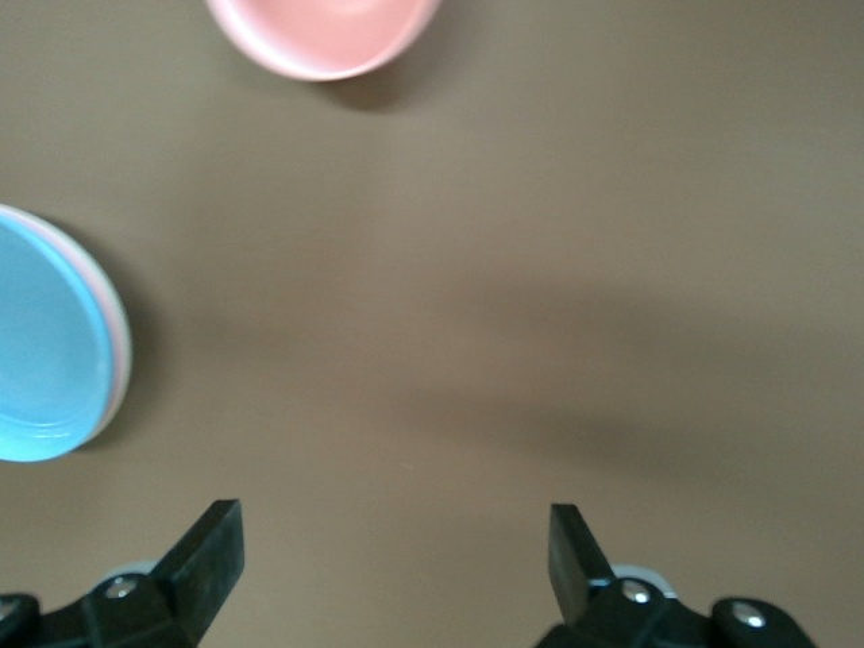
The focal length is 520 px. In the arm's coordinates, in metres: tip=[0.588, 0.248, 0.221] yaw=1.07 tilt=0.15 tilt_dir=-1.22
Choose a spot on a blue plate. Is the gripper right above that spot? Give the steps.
Blue plate: at (41, 344)
Where the gripper would land: (448, 336)
Gap right in the image ≈ -0.305 m
Gap up in the image ≈ -0.003 m
Image right, in the arm's axes = (cos(yaw), sin(yaw)) = (cos(1.07), sin(1.07)) = (0.480, 0.877)
Image up, in the arm's axes = (-sin(yaw), cos(yaw)) = (-0.877, 0.480)
Move = gap right × image right + gap up × image up = -0.305 × (0.480, 0.877) + (-0.003) × (-0.877, 0.480) = (-0.144, -0.269) m
New position = tip + move = (0.588, 0.248) + (-0.144, -0.269) = (0.444, -0.021) m
Length of the move = √((-0.144)² + (-0.269)²) = 0.305 m
Lined up (within 0.02 m)? 0.305 ≥ 0.02, so no
